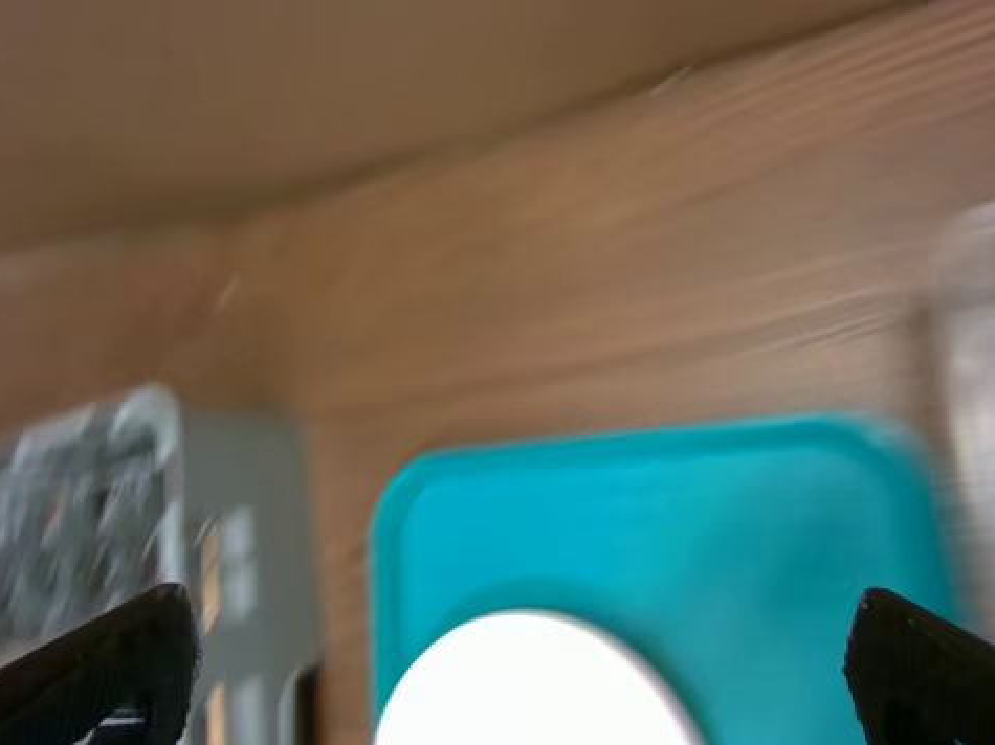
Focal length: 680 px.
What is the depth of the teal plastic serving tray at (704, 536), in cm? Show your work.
True size ≈ 30.3 cm
Opposite edges: (371, 583), (952, 583)
Apparent size = 952 − 371 = 581 px
Depth = focal length × true size ÷ apparent size = 680 × 30.3 ÷ 581 = 35.5 cm
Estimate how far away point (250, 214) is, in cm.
52.2
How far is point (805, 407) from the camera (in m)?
0.34
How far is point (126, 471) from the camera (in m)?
0.44
